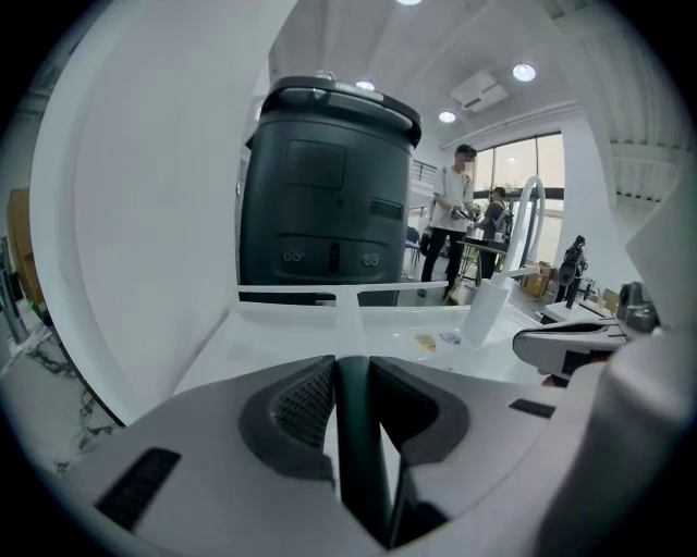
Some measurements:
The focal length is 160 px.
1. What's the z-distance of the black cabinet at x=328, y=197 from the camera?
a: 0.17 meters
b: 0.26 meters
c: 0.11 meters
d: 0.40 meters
d: 0.40 meters
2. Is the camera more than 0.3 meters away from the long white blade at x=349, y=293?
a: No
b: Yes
a: No
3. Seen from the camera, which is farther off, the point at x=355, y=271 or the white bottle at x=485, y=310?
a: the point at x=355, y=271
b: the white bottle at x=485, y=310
a: the point at x=355, y=271
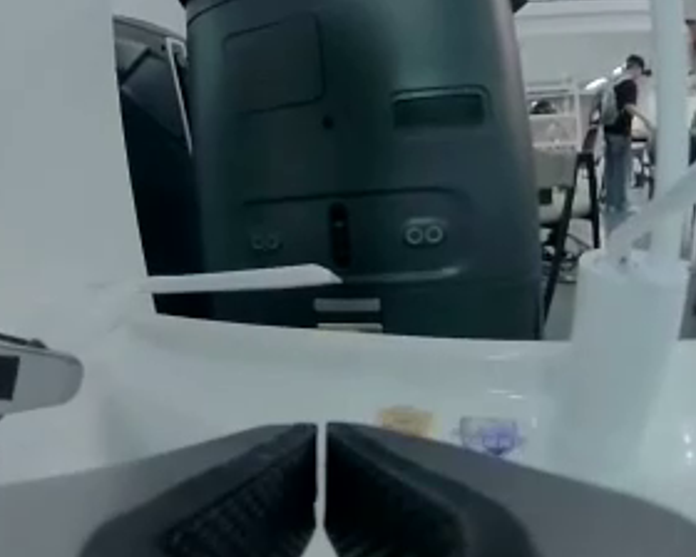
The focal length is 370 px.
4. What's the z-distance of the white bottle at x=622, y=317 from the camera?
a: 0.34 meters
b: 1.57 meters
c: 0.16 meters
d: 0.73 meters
c: 0.16 meters
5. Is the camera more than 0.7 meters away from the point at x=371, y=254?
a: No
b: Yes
a: No
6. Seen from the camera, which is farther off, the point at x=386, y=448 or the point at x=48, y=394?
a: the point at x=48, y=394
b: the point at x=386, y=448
a: the point at x=48, y=394
